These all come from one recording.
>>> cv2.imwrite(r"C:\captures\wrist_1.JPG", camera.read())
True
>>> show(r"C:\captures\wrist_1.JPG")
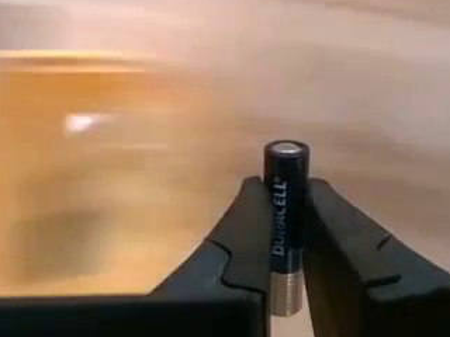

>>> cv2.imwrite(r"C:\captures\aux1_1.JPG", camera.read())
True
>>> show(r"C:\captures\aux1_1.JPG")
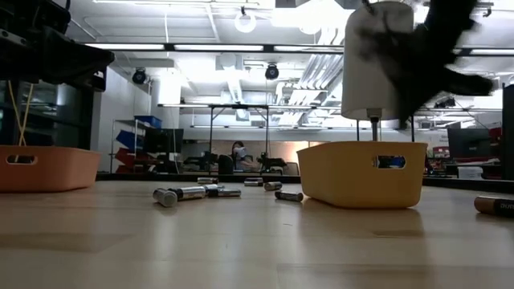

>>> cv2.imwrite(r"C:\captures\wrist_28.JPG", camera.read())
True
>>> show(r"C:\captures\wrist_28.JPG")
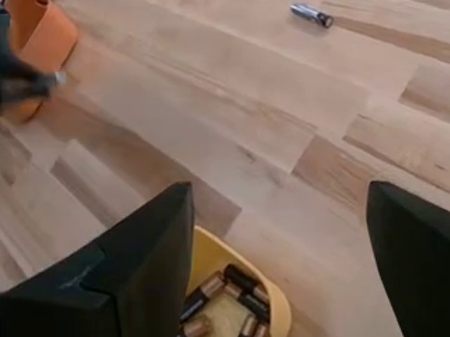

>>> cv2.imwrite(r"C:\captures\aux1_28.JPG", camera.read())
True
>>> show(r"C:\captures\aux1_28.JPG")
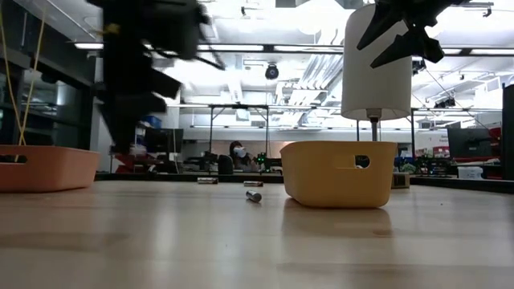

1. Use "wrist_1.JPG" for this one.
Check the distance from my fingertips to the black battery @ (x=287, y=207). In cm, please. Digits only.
1.3
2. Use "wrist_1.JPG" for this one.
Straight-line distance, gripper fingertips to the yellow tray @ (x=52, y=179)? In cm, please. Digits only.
17.6
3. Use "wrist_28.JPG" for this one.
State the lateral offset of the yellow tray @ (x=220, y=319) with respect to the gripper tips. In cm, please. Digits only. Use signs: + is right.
-2.8
